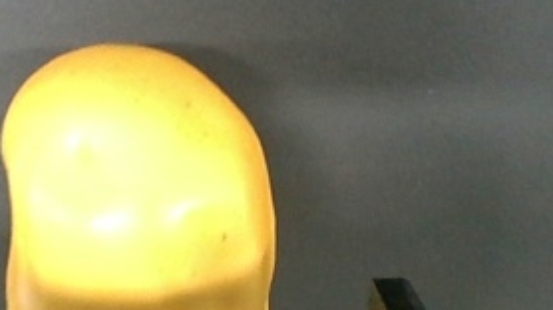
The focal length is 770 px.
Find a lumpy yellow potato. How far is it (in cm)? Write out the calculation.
Position in the image: (138, 171)
Edges: (11, 249), (273, 242)
Apparent span = √((273 - 11)² + (249 - 242)²) = 262 px
Physical span ≈ 5.6 cm
Depth = focal length · physical span / apparent span = 770 · 5.6 / 262 = 16.5 cm
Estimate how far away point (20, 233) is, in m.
0.16
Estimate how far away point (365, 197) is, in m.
0.20
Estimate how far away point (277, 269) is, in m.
0.21
